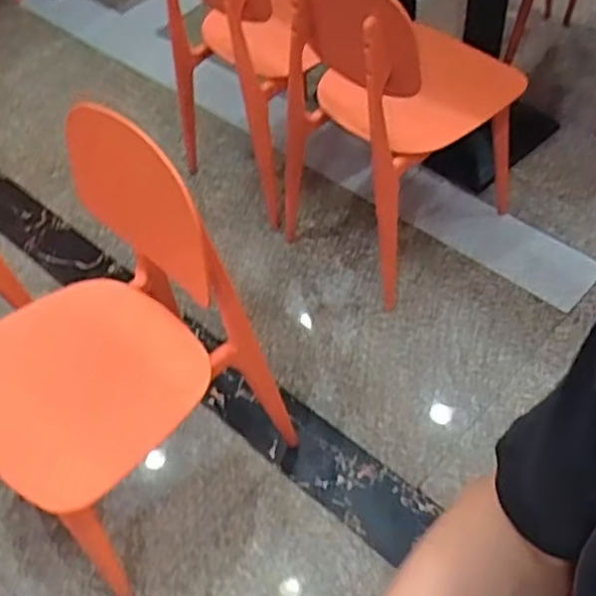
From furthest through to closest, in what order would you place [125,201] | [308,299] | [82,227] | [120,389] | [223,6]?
[82,227]
[308,299]
[223,6]
[120,389]
[125,201]

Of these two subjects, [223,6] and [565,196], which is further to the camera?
[565,196]

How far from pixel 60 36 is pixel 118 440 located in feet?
6.108

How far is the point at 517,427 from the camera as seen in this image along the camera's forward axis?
15.08 inches

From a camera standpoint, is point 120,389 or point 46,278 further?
point 46,278

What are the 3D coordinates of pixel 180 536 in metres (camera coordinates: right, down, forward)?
(-0.251, 0.510, 1.478)

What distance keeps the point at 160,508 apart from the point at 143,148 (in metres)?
0.835

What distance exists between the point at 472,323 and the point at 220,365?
2.631 ft

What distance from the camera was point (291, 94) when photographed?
1798 millimetres

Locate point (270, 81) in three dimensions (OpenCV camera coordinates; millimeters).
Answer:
(-66, -524, 1746)

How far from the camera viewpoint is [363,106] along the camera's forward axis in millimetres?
1583

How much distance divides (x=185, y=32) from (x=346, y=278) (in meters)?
0.789

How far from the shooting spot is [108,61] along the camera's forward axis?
2.575m

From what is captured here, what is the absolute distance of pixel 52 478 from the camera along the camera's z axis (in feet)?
3.734

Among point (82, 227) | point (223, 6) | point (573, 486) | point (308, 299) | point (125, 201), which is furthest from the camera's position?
point (82, 227)

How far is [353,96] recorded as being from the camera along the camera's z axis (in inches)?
61.14

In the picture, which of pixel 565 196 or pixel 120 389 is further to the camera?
pixel 565 196

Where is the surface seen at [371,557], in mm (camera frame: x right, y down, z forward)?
(152, 539, 1428)

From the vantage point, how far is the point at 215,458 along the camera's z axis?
157.7 cm

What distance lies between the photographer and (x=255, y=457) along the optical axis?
1567mm

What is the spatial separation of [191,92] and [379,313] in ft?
2.951

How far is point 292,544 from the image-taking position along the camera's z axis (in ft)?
4.767

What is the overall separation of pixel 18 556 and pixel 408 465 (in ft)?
2.817
